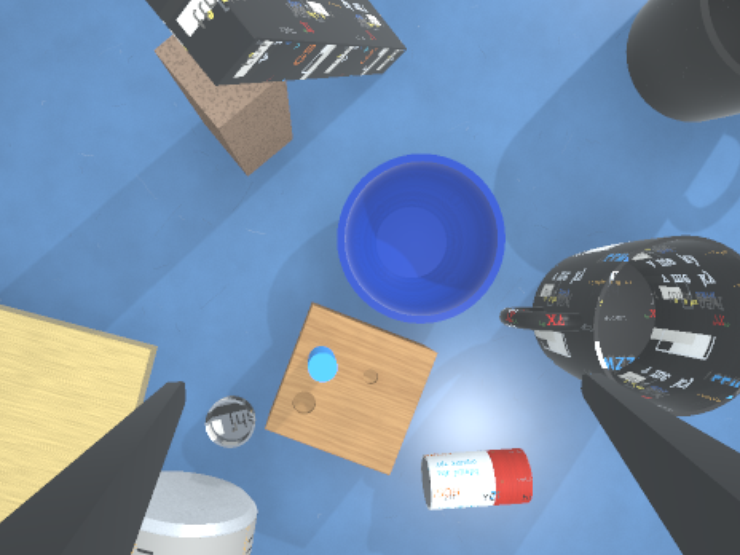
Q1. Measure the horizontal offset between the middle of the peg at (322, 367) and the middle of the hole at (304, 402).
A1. Roughly 26 millimetres.

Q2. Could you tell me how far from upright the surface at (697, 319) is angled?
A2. Roughly 3 deg.

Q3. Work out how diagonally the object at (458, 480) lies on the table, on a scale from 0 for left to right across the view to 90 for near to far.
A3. Roughly 3 deg.

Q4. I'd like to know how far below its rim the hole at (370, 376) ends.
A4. Roughly 3 millimetres.

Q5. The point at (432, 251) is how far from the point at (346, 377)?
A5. Roughly 101 millimetres.

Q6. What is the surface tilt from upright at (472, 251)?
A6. Roughly 37 deg.

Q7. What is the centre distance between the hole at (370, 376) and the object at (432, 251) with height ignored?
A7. Roughly 83 millimetres.

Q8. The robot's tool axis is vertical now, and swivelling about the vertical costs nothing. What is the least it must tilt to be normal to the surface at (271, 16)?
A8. Roughly 61 deg.

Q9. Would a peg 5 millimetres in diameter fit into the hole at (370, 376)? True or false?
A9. True.

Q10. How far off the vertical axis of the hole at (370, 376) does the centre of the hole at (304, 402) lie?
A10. Roughly 40 millimetres.

